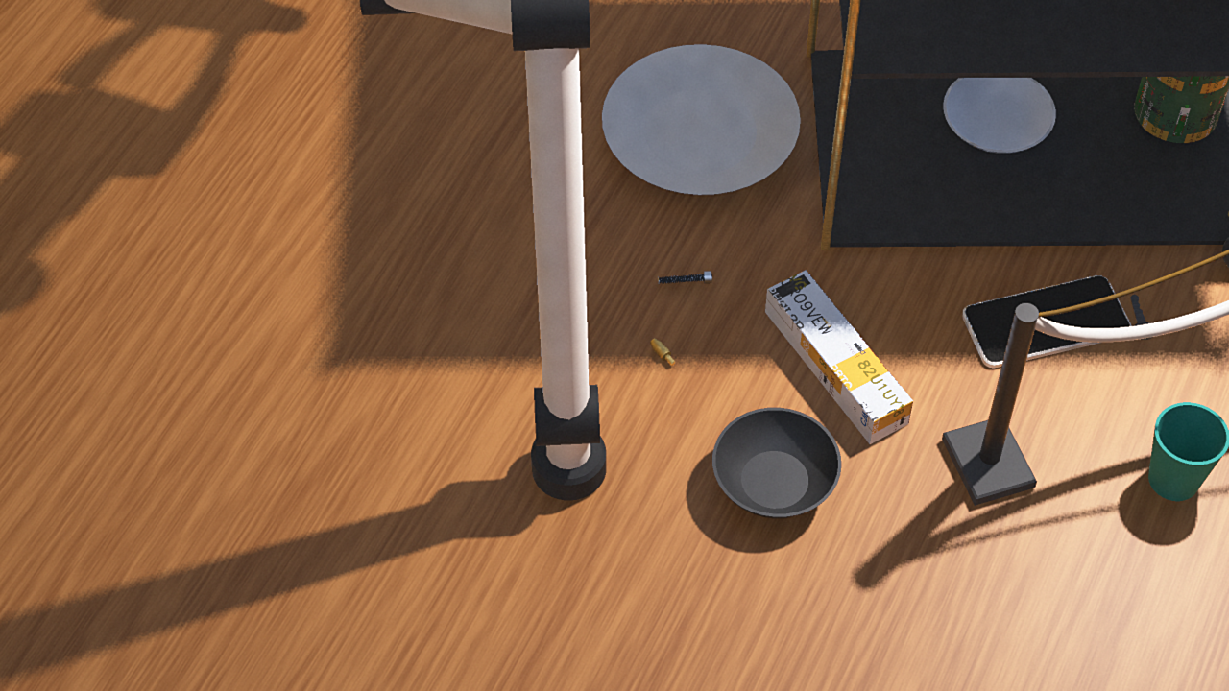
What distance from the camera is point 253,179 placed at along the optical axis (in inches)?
86.85

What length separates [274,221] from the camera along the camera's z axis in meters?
2.175

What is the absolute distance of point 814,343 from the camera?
2036mm

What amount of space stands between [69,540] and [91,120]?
50.8 centimetres

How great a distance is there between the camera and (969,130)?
2226 mm

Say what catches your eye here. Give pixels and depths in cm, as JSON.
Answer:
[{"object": "phone", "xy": [1000, 313], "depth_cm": 209.4}, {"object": "bowl", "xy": [777, 463], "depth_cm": 200.2}]

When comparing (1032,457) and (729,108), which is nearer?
(1032,457)

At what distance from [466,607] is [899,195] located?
0.627 meters

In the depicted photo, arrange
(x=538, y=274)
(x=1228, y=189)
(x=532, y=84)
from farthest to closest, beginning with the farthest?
(x=1228, y=189) → (x=538, y=274) → (x=532, y=84)

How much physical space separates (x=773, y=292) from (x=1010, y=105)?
371 millimetres

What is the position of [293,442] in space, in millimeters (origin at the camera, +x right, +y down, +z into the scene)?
(-301, 91, 2022)

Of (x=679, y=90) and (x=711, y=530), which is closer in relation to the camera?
(x=711, y=530)

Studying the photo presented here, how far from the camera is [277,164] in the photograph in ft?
7.276

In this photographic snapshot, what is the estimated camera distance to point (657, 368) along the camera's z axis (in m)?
2.069

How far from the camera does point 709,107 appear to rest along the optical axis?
225.4 centimetres

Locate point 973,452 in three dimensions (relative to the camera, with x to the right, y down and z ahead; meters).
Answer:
(0.332, 0.099, 1.995)

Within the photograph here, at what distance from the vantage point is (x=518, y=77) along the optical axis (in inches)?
89.98

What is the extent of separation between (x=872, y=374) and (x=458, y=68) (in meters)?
0.589
